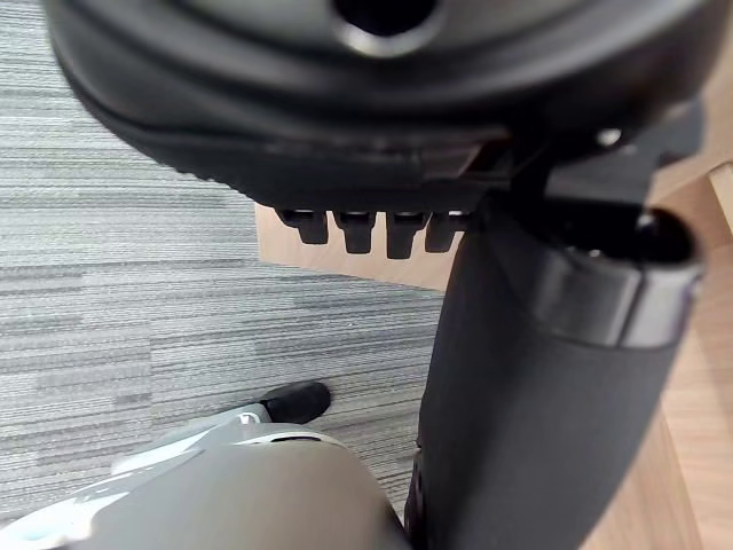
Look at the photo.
<question>How much is the distance from the point at <243, 370> to the point at <108, 416> in cm? No need to be exact. Answer in JSON.</question>
<answer>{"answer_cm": 19}</answer>
<question>I want to know how far the point at <243, 370> is from the camera. Answer in cm. No need to be exact. Answer in JSON.</question>
<answer>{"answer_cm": 56}</answer>
<question>If you measured from the camera, would the point at <662, 295> or the point at <108, 416> be closer? Answer in JSON.</question>
<answer>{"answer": "point at <662, 295>"}</answer>
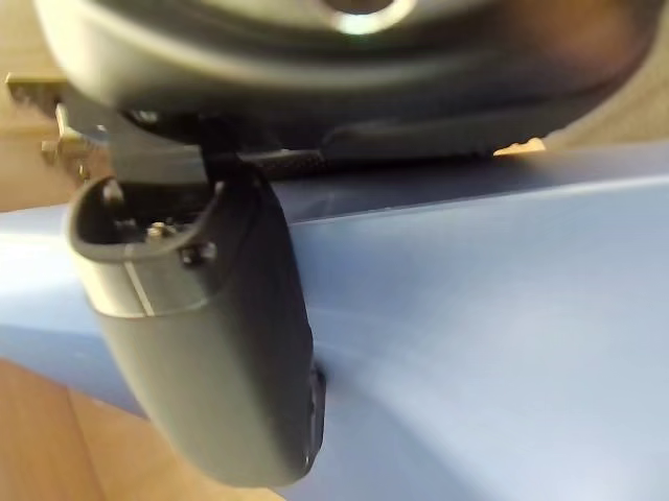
<question>How much is the distance from the point at <568, 191> to the point at <263, 396> in cm? No need to be exact. Answer in JSON.</question>
<answer>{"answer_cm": 7}</answer>
<question>I want to know how far the point at <568, 191> is from the camera. Answer in cm. No need to be exact. Answer in JSON.</question>
<answer>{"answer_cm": 7}</answer>
<question>If you measured from the camera, would the point at <601, 374> or the point at <263, 396> be closer? Answer in JSON.</question>
<answer>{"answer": "point at <263, 396>"}</answer>
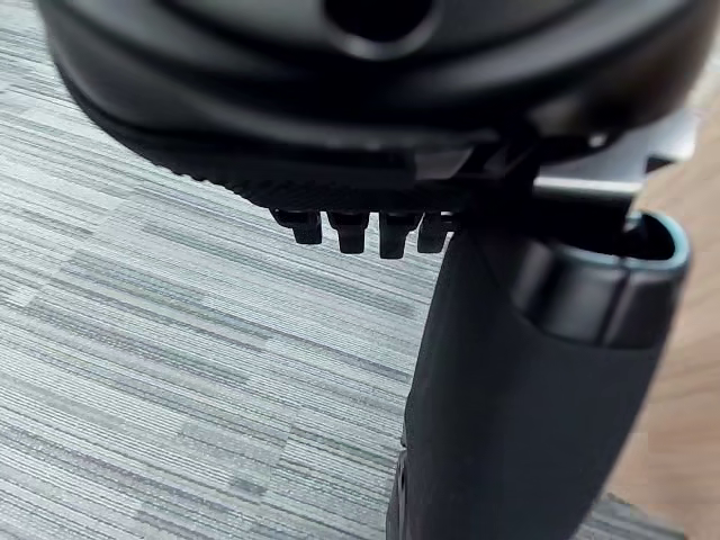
<question>How much is the distance from the point at <680, 374> to the point at <286, 440> in cm? No need to be exact. Answer in JSON.</question>
<answer>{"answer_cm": 45}</answer>
<question>I want to know how far the point at <174, 278> is from the camera. Answer in cm. No need to be exact. Answer in JSON.</question>
<answer>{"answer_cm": 58}</answer>
<question>If you measured from the camera, would the point at <362, 279> or the point at <680, 374> be closer? Answer in JSON.</question>
<answer>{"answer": "point at <680, 374>"}</answer>
